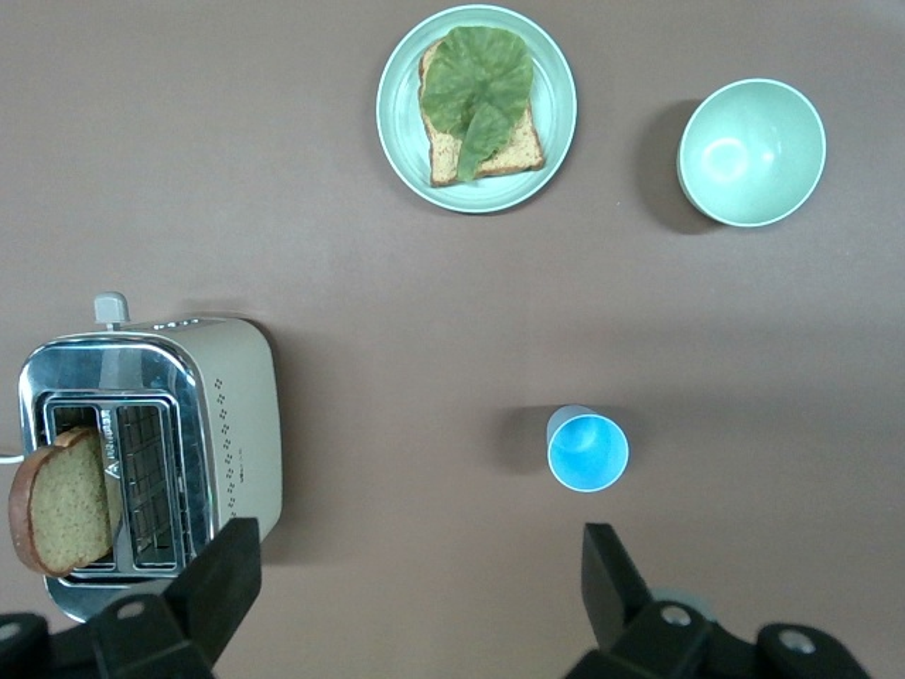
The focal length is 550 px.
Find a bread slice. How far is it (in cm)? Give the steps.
Location: (61, 531)
Edges: (50, 445), (67, 573)
Span in the image = √((67 − 50)² + (573 − 445)²) = 129 px
Physical span ≈ 10.4 cm
Distance from the camera = focal length × physical span / span in the image = 550 × 10.4 / 129 = 44.3 cm
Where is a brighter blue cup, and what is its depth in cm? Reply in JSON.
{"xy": [586, 444], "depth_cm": 59.3}
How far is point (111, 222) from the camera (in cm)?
59.4
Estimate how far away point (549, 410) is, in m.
0.607
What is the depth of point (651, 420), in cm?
60.4
